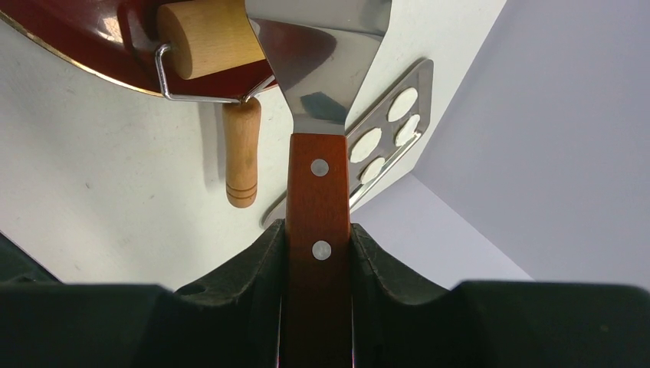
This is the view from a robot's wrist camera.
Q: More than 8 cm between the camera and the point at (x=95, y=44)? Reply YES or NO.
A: YES
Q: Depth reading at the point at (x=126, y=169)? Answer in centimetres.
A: ~25.7 cm
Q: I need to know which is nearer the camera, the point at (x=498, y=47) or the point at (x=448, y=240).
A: the point at (x=498, y=47)
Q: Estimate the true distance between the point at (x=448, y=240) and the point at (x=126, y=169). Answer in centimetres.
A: ~73.8 cm
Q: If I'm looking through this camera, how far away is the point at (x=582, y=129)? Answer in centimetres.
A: ~56.8 cm
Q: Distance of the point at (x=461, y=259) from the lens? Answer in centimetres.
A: ~78.5 cm
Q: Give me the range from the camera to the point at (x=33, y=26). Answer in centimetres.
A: ~15.1 cm
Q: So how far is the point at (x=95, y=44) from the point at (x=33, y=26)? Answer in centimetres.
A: ~2.8 cm
